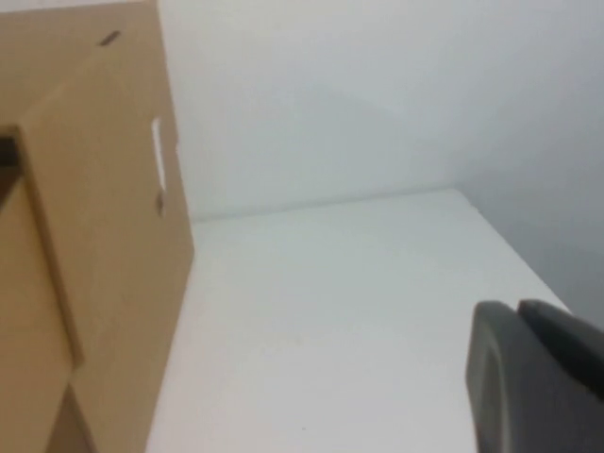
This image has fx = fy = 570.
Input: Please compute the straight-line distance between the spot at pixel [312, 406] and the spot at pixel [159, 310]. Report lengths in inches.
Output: The spot at pixel [159, 310] lies at a distance from the spot at pixel [312, 406] of about 6.1 inches.
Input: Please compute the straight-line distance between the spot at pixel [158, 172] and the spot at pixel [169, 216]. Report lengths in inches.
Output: The spot at pixel [169, 216] lies at a distance from the spot at pixel [158, 172] of about 2.2 inches.
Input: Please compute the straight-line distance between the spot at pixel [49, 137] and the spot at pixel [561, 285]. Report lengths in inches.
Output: The spot at pixel [561, 285] lies at a distance from the spot at pixel [49, 137] of about 30.8 inches.
